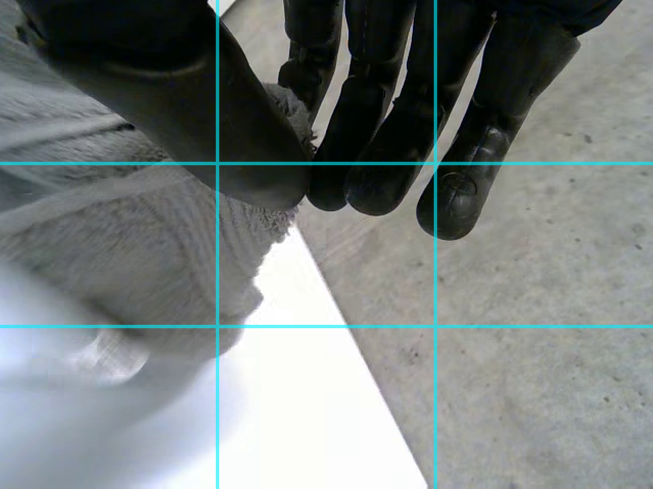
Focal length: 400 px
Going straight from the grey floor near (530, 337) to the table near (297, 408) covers 317 mm.
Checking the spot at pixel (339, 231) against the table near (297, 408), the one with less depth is the table near (297, 408).
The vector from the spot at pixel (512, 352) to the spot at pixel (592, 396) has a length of 98 mm.
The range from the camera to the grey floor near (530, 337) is 528 mm.
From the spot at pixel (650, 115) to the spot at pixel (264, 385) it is 557 mm.
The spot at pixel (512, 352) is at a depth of 537 mm.
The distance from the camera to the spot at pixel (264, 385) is 428 mm.
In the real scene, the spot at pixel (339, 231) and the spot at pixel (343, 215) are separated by 28 mm, point to point.
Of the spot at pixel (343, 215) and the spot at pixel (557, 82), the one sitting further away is the spot at pixel (343, 215).
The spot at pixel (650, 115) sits 488 mm from the camera.
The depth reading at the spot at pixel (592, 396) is 492 mm.
